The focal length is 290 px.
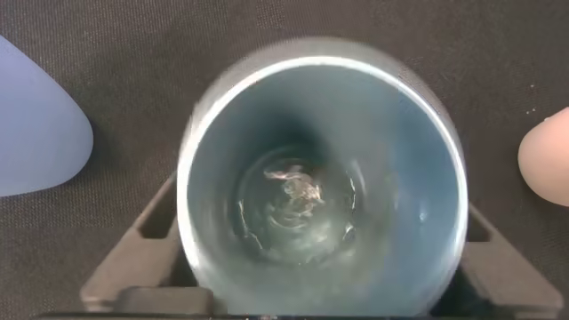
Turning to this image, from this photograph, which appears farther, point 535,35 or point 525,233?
point 535,35

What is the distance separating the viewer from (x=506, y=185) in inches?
7.30

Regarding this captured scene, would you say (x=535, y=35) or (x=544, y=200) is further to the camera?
(x=535, y=35)

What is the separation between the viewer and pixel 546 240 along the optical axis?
0.182m

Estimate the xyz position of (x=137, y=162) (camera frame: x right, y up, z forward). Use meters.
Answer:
(-0.085, 0.001, 0.169)

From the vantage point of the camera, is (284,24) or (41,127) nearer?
(41,127)

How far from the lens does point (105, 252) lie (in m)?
0.158

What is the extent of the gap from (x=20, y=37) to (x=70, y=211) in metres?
0.115

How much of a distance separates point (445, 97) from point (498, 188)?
6.8 cm

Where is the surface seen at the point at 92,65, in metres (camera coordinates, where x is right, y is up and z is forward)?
(-0.118, 0.061, 0.177)

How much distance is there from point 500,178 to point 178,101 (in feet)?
0.694

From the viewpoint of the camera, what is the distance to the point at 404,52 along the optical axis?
0.197 m

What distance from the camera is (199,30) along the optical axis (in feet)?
0.613

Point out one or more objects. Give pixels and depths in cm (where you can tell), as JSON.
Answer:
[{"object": "cream cup", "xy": [547, 156], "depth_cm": 16.0}, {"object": "teal-green cup", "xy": [320, 178]}, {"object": "little water", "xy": [298, 200]}, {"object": "blue cup", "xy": [36, 124], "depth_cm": 11.7}]

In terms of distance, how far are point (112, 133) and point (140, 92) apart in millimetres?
30

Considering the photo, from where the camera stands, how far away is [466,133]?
19.0 centimetres

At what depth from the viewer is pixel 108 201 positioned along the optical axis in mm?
163

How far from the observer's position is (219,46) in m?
0.186
